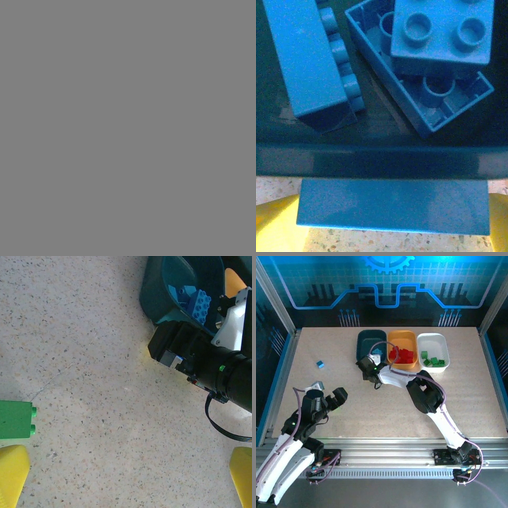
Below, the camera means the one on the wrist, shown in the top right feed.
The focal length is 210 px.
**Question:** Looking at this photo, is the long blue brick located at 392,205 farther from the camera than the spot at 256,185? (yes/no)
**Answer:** No.

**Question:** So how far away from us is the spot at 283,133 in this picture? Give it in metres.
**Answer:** Roughly 0.101 m.

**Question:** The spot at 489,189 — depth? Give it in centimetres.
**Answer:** Roughly 9.6 cm.

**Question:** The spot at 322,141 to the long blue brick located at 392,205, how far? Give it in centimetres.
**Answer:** Roughly 5.0 cm.

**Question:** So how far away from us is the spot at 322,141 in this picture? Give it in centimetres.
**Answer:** Roughly 10.0 cm.

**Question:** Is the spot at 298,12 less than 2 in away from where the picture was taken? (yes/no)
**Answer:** No.

